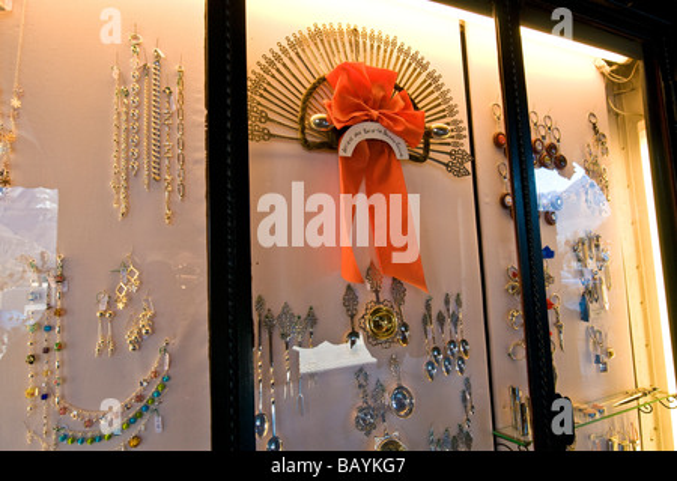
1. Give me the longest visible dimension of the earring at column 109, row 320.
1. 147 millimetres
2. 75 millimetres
2. 75 millimetres
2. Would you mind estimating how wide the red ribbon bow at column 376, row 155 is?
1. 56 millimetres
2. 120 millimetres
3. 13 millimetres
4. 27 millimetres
2. 120 millimetres
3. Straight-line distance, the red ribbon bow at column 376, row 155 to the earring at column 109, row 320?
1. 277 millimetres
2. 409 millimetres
2. 409 millimetres
